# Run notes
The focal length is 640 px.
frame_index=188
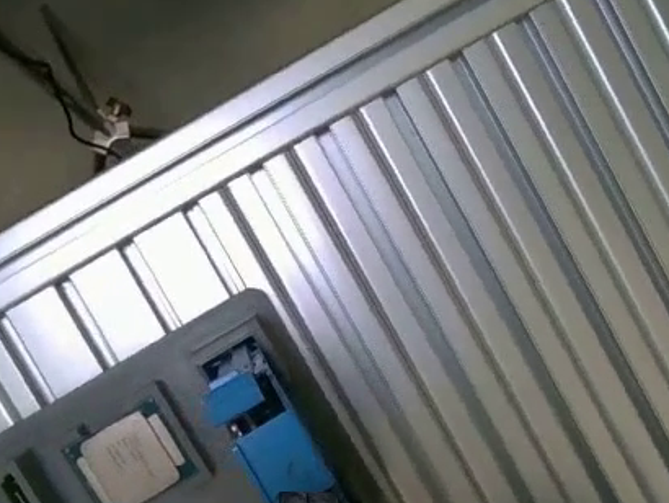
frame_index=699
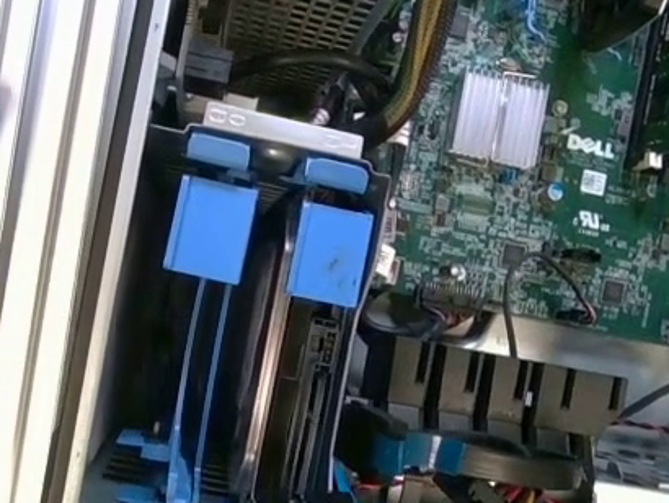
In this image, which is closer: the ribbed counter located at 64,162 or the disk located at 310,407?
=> Between the disk located at 310,407 and the ribbed counter located at 64,162, the nearer to the camera turns out to be the disk.
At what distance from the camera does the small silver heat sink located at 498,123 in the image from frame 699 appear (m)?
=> The camera sees the small silver heat sink located at 498,123 in the image from frame 699 at a depth of 0.316 meters.
